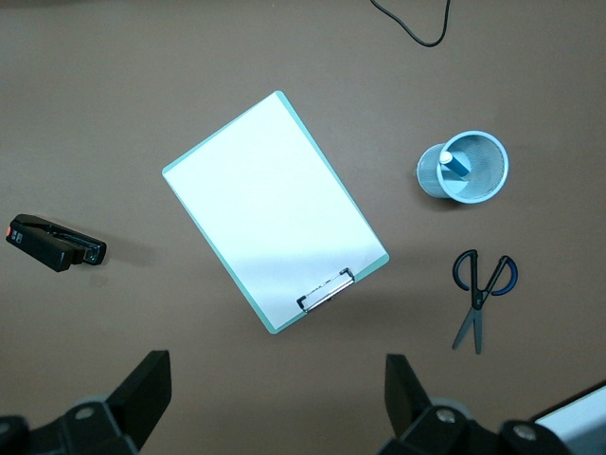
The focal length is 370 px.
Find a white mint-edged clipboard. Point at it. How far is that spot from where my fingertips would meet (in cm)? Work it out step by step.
Where the fingertips would meet: at (281, 362), depth ≈ 16.4 cm
White mint-edged clipboard: at (275, 208), depth ≈ 56.0 cm
Ahead = object depth − fingertip depth = 56.0 − 16.4 = 39.6 cm
Right of the fingertips ≈ -3.5 cm
Down from the fingertips ≈ -9.2 cm
Straight-line distance = √(ahead² + right² + down²) = √(39.6² + (-3.5)² + (-9.2)²) = 40.8 cm
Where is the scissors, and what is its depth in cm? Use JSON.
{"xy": [477, 301], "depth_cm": 55.7}
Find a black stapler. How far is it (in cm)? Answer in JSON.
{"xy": [55, 244], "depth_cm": 49.6}
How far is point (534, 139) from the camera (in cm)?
54.2
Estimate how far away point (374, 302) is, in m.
0.569
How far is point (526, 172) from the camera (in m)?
0.546
